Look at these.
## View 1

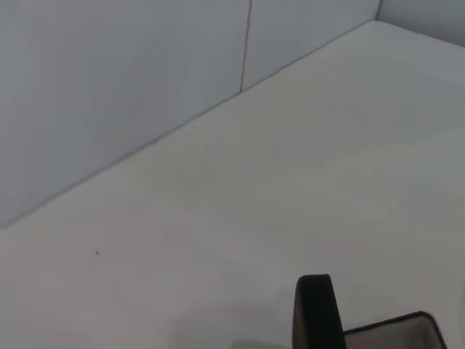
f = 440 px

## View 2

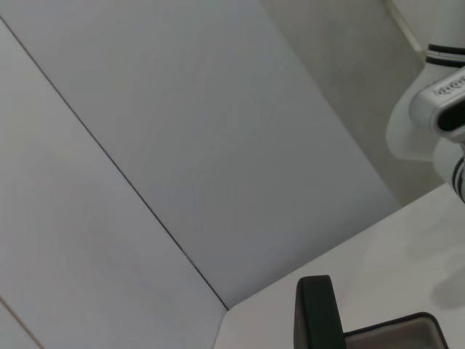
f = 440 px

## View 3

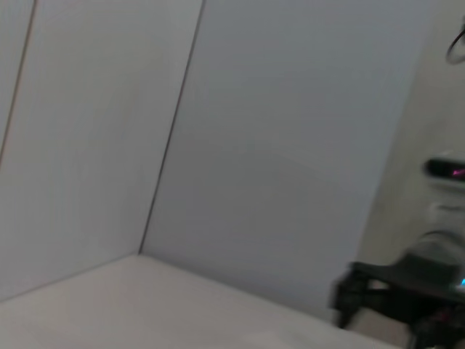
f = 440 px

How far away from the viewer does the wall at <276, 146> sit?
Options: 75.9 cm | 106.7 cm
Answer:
75.9 cm
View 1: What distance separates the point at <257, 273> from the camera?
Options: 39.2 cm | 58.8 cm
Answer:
39.2 cm
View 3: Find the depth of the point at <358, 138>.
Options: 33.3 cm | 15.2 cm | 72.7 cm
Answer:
72.7 cm
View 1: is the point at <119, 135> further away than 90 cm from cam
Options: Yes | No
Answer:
No
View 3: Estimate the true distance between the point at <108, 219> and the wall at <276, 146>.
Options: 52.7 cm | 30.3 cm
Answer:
30.3 cm
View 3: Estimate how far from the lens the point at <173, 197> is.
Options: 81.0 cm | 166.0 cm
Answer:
81.0 cm
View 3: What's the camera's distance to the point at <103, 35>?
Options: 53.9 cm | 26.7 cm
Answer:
53.9 cm
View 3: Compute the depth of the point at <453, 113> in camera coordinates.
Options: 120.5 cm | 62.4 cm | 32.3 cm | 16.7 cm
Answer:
120.5 cm
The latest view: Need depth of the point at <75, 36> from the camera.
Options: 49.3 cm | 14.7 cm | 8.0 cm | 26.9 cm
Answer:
49.3 cm
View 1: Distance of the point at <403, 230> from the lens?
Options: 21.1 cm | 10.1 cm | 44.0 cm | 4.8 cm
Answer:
44.0 cm
